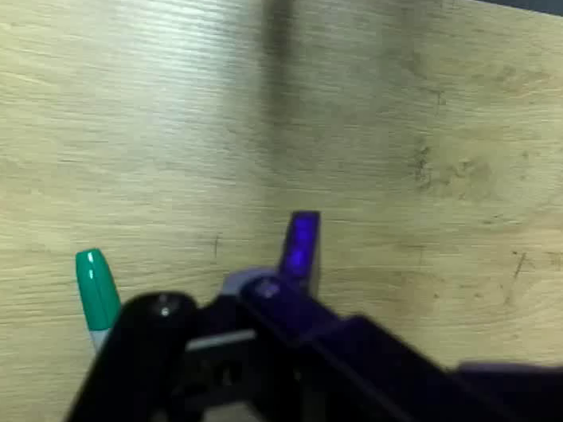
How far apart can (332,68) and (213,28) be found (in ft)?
0.287

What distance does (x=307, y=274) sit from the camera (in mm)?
127

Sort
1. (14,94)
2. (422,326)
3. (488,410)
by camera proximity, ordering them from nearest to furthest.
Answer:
(488,410) < (14,94) < (422,326)

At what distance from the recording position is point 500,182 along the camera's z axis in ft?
1.474

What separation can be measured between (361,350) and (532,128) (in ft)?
1.362

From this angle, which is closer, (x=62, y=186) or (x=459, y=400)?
(x=459, y=400)

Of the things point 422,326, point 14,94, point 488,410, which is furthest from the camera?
point 422,326

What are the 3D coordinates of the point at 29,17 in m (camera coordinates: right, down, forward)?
(-0.159, -0.124, 0.391)

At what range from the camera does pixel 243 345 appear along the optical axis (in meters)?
0.114

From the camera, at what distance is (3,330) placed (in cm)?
40.4

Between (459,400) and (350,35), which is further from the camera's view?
(350,35)

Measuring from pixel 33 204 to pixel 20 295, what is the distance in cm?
5.9

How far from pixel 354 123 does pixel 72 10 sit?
0.203m

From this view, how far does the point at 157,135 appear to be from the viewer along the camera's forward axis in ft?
1.340

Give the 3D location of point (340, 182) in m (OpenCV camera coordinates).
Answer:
(0.044, -0.021, 0.430)

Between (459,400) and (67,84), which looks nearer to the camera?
(459,400)

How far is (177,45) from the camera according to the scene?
0.405 meters

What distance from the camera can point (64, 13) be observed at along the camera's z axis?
1.290 feet

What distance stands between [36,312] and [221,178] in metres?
0.146

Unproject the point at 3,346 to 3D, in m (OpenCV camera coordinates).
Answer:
(-0.176, 0.086, 0.405)

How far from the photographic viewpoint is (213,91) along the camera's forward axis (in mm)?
411

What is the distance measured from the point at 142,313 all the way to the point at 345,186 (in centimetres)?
33.1

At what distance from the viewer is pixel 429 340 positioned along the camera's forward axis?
45.2 cm
